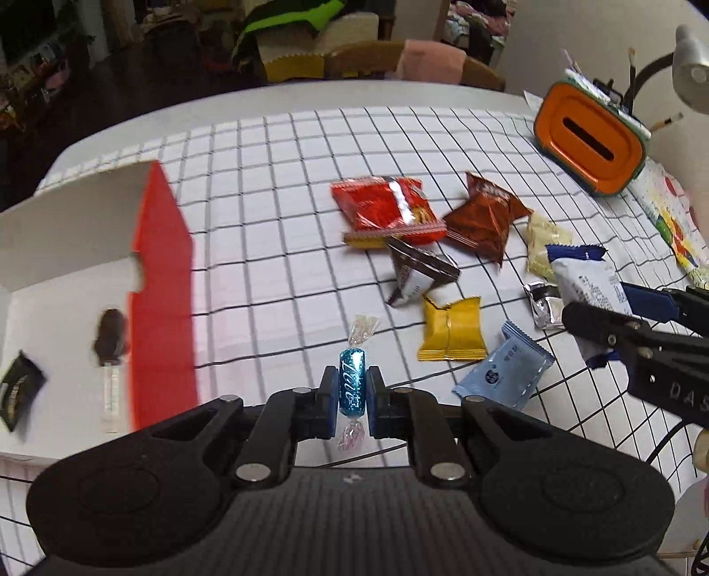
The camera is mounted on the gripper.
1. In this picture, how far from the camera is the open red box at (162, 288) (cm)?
19.9 cm
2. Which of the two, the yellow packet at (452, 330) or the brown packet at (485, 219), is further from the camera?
the brown packet
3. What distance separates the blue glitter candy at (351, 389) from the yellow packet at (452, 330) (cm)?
15.0 cm
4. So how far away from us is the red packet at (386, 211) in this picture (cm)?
29.9 cm
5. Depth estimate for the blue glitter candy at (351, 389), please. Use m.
0.131 m
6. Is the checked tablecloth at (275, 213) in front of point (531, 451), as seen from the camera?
no
